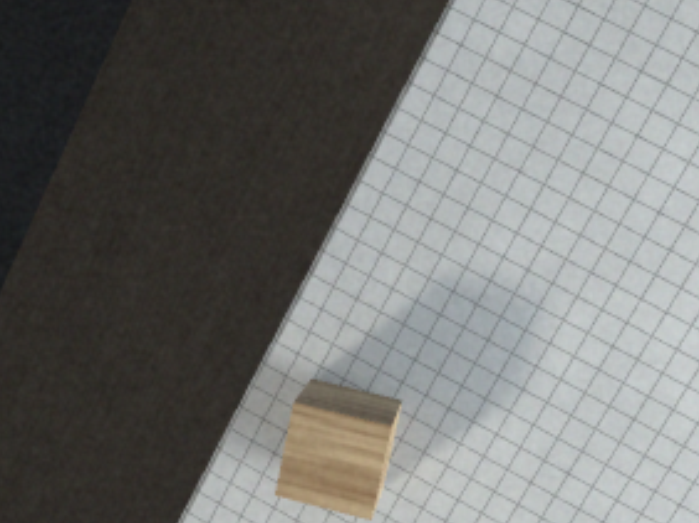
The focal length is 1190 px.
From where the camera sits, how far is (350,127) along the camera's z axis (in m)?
1.111

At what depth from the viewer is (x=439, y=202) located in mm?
386

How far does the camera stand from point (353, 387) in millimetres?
399

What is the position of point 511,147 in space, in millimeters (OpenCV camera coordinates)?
(51, -36, 380)

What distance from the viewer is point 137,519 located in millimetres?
1198

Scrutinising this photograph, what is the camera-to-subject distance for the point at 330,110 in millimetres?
1112

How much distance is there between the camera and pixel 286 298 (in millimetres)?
1143

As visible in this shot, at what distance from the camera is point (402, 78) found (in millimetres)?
1098

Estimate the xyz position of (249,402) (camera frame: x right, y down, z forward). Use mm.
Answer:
(-35, 48, 405)

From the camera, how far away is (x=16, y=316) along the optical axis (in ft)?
3.893
